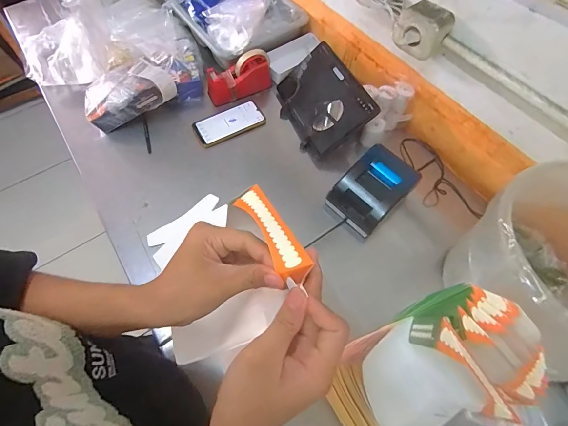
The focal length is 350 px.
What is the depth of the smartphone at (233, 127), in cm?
85.9
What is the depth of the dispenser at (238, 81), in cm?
87.7
